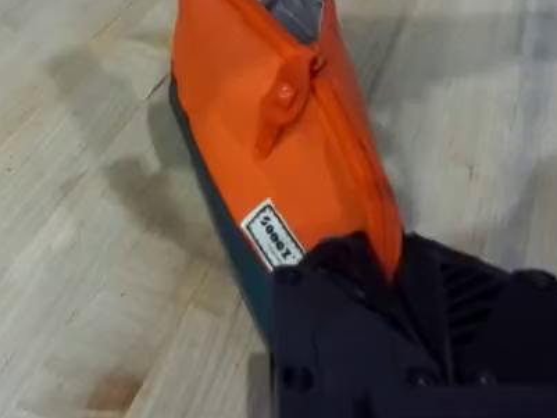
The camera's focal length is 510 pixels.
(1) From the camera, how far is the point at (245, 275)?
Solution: Roughly 24.2 cm
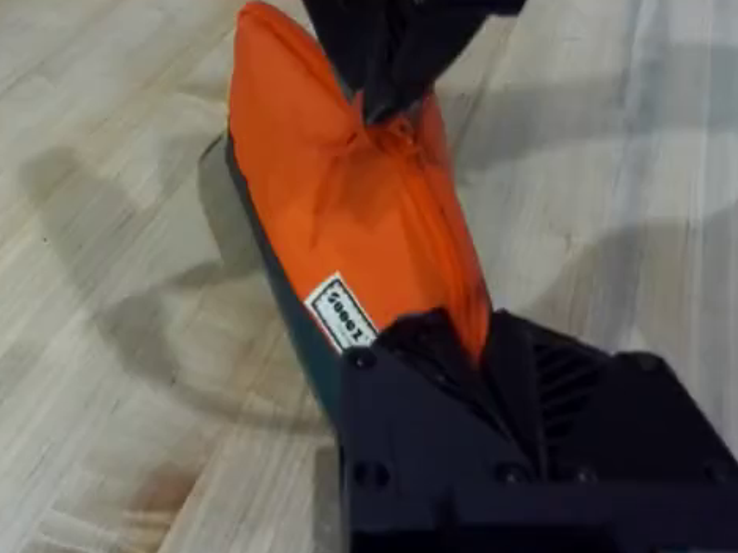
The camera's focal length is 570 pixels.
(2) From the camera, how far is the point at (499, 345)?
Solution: Roughly 18.0 cm
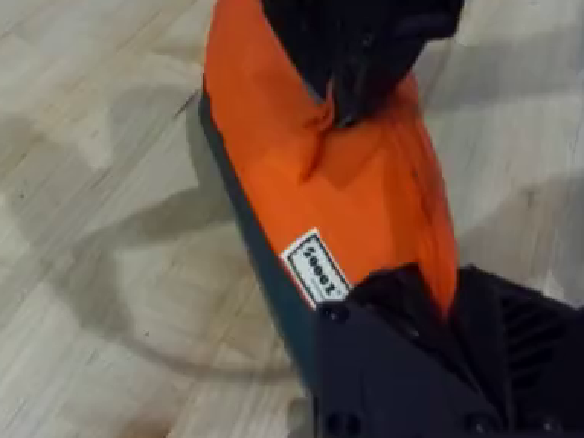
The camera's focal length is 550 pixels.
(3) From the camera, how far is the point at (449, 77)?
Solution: Roughly 37.5 cm
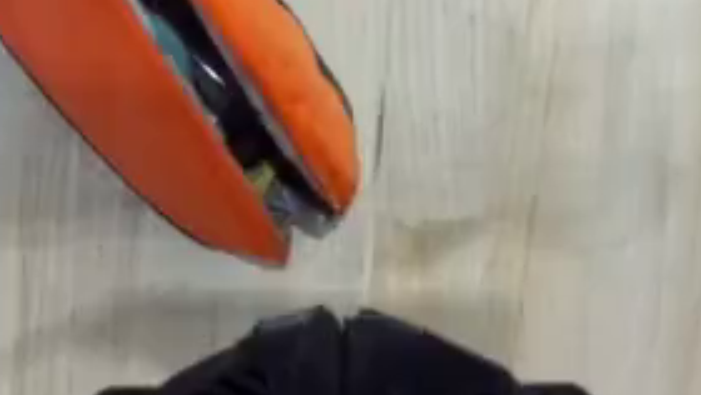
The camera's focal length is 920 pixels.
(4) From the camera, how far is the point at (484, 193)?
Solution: Roughly 37.1 cm
